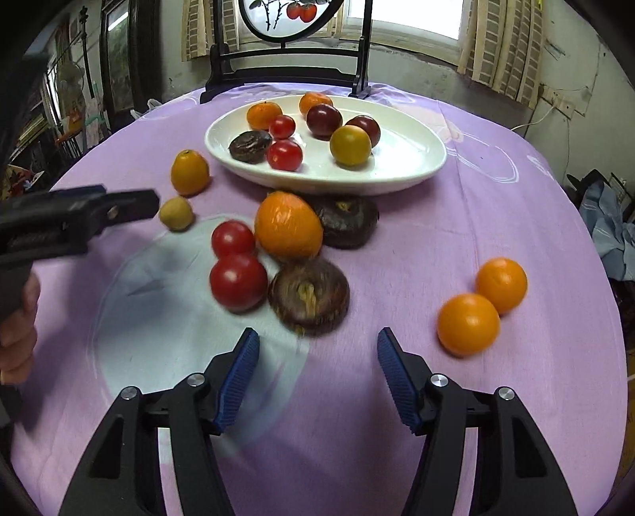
1. From point (305,163), how far is point (214,73)?
1: 115.6 centimeters 2: 181.9 centimeters 3: 46.7 centimeters 4: 73.5 centimeters
3: 46.7 centimeters
2. Where along the depth axis is point (158,364), counting from the camera?
1: 10.9 centimeters 2: 7.7 centimeters 3: 5.5 centimeters
1: 10.9 centimeters
3. From the camera, how far is point (277,288)?
1: 7.3 centimeters 2: 12.3 centimeters
2: 12.3 centimeters
4. Calculate the distance from point (277,288) to point (284,432).
1: 7.3 centimeters 2: 11.0 centimeters
1: 7.3 centimeters
5. How far into the scene is point (284,432), counting from the camera?
1: 4.5 centimeters 2: 9.6 centimeters
2: 9.6 centimeters
6. Range to point (305,163)?
1: 39.5 centimeters 2: 21.8 centimeters 3: 12.0 centimeters
2: 21.8 centimeters
7. closest to cam between point (297,62) and point (214,73)?
1: point (214,73) 2: point (297,62)
1: point (214,73)
8. Range to point (380,80)?
1: 79.5 centimeters 2: 151.9 centimeters
1: 79.5 centimeters
